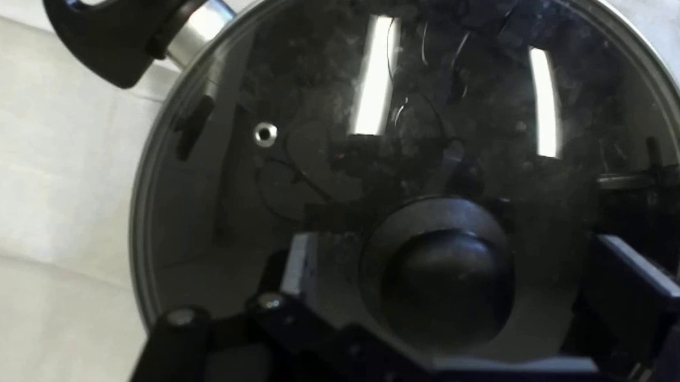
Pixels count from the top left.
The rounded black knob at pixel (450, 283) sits 17 centimeters from the camera.
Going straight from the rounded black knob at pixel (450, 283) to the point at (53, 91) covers 28 centimeters.
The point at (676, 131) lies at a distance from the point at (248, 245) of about 18 centimeters.
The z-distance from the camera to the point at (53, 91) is 32 centimeters.
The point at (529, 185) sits 20 centimeters from the camera.
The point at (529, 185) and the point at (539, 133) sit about 2 centimeters from each other.
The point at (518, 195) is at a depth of 20 centimeters.
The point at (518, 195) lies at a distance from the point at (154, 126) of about 15 centimeters.
